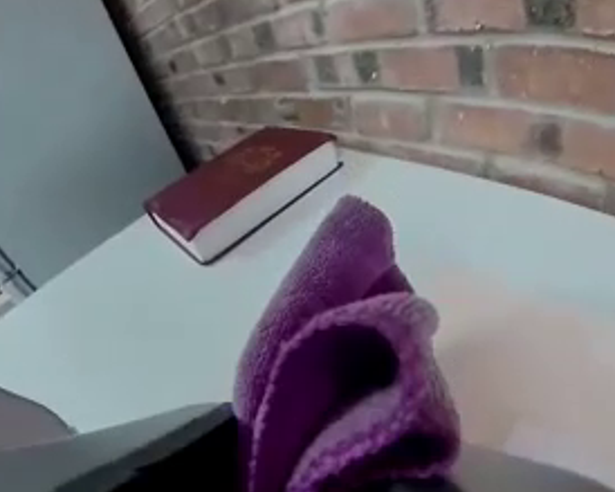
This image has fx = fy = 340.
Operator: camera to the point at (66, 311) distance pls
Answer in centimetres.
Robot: about 36.0 cm
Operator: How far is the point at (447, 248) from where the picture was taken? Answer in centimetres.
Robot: about 28.7 cm
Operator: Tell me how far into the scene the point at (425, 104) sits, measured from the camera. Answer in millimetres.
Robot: about 347 mm
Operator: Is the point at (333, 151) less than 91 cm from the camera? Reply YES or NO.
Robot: YES
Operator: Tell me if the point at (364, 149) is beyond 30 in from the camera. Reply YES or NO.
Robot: NO
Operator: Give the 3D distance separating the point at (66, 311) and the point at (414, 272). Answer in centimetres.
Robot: about 40.2 cm
